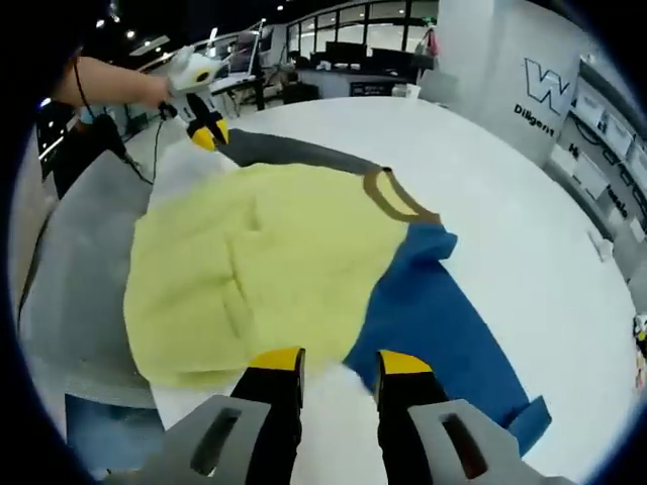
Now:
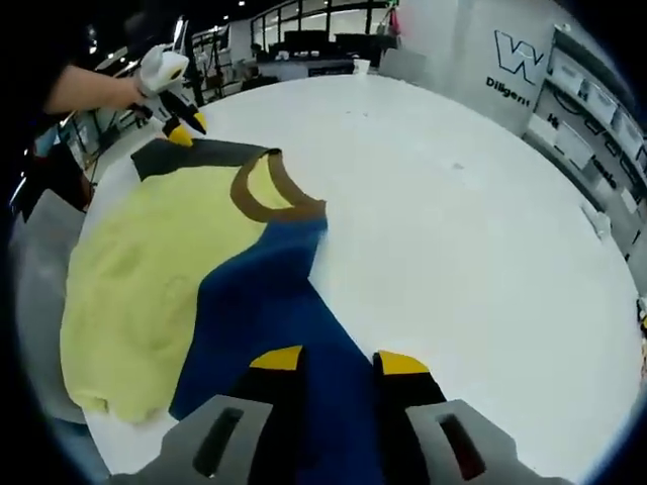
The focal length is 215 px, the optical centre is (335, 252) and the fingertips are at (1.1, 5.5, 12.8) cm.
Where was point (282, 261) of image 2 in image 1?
[429, 255]
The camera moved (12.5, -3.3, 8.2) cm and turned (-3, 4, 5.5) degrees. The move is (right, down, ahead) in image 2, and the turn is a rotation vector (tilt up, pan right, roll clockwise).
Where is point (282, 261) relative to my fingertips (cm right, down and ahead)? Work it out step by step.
In image 1: (429, 255)
Lens distortion: too large to triangulate
Depth by eye ~ 13.5 cm
Right of the camera = (x - centre x) * depth / focal length = (282 - 335) * 13.5 / 215 = -3.3 cm
Down from the camera = (y - centre y) * depth / focal length = (261 - 252) * 13.5 / 215 = 0.6 cm
From the fingertips = (right, down, depth) - fingertips = (-3.3, 0.6, 13.5) - (1.1, 5.5, 12.8) = (-4.4, -4.9, 0.7) cm
If I closed now, would that point be between the fingertips? no
